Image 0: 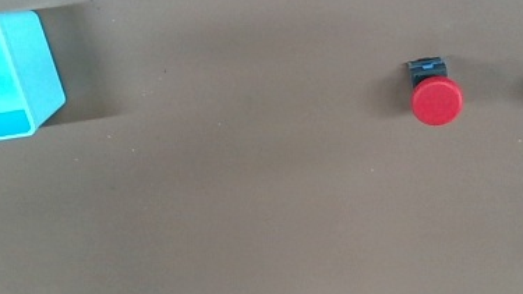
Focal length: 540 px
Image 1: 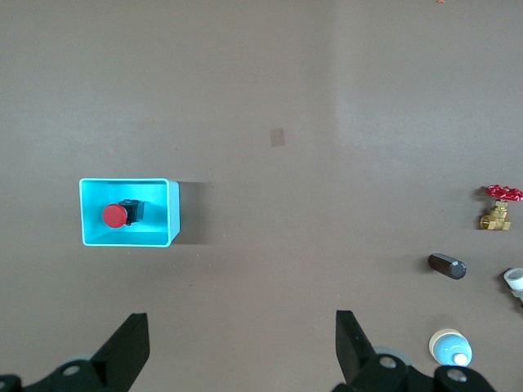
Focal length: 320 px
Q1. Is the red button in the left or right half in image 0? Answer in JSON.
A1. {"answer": "right"}

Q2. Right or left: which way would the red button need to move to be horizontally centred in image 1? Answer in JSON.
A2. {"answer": "right"}

